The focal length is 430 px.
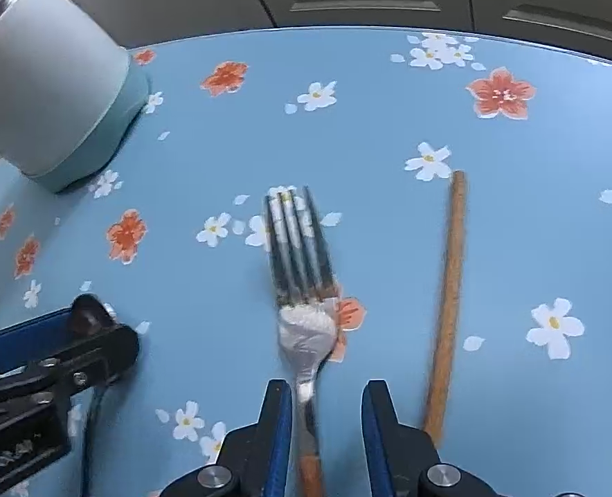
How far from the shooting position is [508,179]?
0.494 ft

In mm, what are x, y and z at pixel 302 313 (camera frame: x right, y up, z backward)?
(-1, -23, -152)

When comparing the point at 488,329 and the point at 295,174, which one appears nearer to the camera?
the point at 488,329

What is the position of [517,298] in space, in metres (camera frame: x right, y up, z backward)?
(0.073, -0.016, -0.133)

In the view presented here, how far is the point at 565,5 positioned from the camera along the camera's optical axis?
571mm

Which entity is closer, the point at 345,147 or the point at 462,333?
the point at 462,333

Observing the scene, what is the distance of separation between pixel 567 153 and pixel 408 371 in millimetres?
108

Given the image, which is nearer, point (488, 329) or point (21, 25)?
point (488, 329)

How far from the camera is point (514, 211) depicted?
145 millimetres

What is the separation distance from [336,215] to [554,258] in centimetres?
8.5

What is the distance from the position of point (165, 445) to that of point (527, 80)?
224 mm

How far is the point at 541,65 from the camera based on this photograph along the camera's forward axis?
6.47 inches

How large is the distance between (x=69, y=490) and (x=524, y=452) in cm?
20.6

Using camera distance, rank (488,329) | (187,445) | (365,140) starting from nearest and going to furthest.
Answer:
(488,329)
(187,445)
(365,140)

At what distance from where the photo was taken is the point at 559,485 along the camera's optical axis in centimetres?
10.4

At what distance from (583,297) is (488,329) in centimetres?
3.7

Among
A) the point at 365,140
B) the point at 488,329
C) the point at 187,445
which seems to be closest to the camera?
the point at 488,329

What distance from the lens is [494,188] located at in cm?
15.1

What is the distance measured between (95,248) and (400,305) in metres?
0.166

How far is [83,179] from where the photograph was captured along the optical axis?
24.5 cm

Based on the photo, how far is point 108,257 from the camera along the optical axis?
0.683 feet

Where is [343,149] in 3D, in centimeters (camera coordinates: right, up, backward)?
(1.6, 4.3, -18.1)

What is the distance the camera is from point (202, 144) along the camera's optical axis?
0.214 metres
